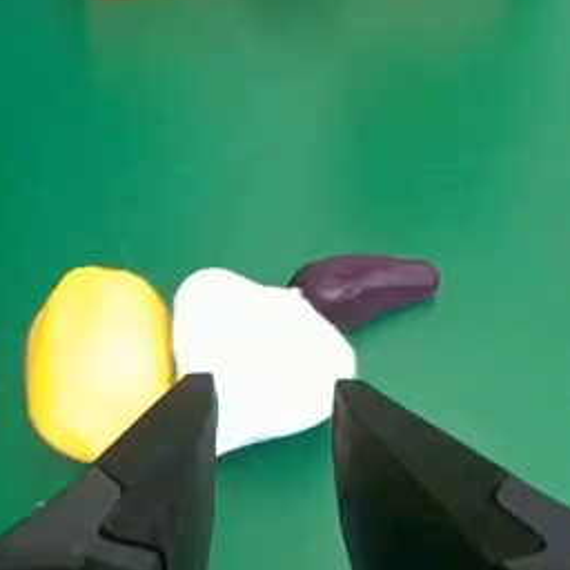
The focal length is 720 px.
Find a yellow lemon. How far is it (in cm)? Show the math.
Position in the image: (99, 341)
Endpoints: (27, 364), (172, 364)
Size in pixels = 172 - 27 = 145 px
Physical size ≈ 4.5 cm
Depth = focal length · physical size / size in pixels = 720 · 4.5 / 145 = 22.3 cm
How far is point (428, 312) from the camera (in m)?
0.262
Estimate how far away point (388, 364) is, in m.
0.252
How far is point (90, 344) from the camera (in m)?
0.217
